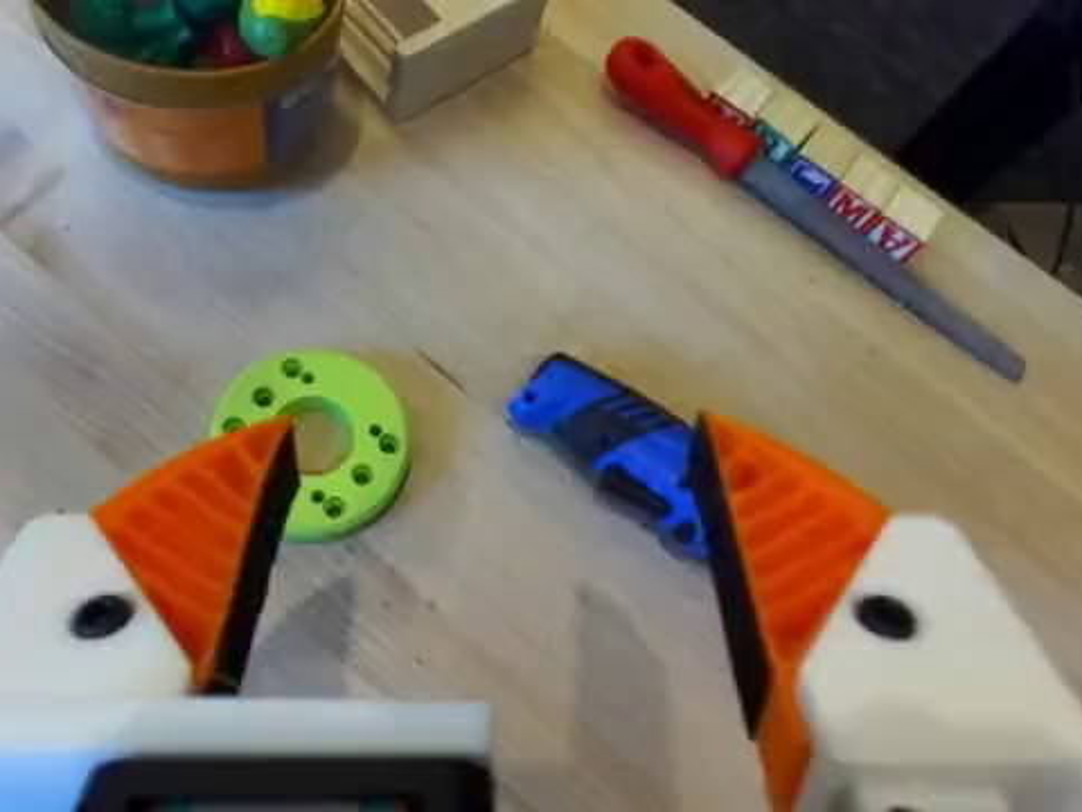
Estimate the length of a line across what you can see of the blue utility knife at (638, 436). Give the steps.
Real span ≈ 4.8 cm
Endpoints: (599, 487), (661, 407)
Span in pixels = √((661 - 599)² + (487 - 407)²) = 101 px
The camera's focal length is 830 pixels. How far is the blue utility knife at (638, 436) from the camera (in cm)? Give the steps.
Depth = focal length × real span / span in pixels = 830 × 4.8 / 101 = 39.4 cm
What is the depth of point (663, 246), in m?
0.47
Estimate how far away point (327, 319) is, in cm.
41.5
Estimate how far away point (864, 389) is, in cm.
46.1
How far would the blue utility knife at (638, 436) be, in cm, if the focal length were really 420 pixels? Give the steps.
Depth = focal length × real span / span in pixels = 420 × 4.8 / 101 = 20.0 cm
